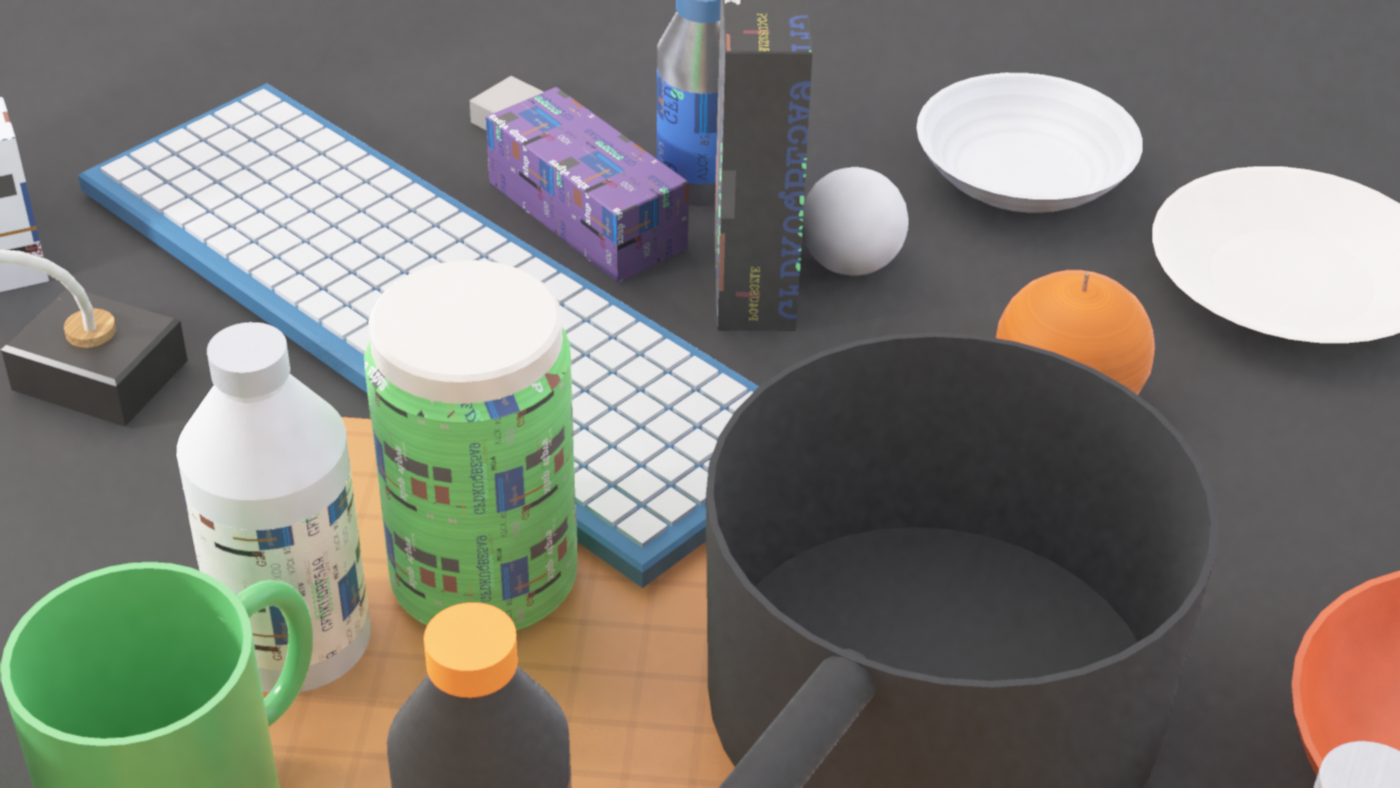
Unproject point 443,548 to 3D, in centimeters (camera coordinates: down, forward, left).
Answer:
(6.4, 88.1, 10.7)

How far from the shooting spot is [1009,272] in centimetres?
113.0

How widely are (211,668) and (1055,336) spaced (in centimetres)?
41.6

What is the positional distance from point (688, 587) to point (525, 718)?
248mm

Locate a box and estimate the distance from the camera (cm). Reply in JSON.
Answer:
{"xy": [761, 161], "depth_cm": 101.9}

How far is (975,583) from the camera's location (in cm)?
94.6

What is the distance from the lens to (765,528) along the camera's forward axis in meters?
0.93

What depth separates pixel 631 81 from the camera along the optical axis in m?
1.26

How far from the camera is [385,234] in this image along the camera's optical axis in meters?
1.11

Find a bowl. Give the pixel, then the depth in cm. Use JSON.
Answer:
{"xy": [1029, 141], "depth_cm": 121.7}

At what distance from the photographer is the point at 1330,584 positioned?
3.144 ft

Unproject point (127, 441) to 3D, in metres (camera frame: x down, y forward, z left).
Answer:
(0.023, 1.017, 0.276)

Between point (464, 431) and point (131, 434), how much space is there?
0.850ft

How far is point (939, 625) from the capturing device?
927mm

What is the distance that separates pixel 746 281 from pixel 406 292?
25.0 cm

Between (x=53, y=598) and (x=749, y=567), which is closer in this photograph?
(x=53, y=598)

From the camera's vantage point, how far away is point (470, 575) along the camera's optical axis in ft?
2.92

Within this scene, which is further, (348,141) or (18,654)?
(348,141)
